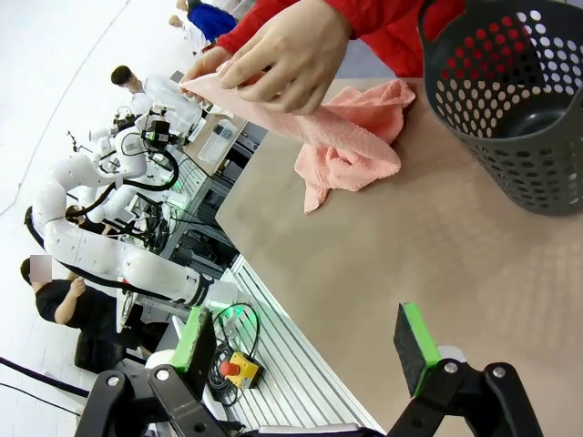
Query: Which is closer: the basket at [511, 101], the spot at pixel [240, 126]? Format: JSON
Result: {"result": "basket at [511, 101]"}
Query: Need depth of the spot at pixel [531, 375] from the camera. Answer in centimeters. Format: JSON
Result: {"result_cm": 28.6}
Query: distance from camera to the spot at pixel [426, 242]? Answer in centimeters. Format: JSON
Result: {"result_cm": 49.2}
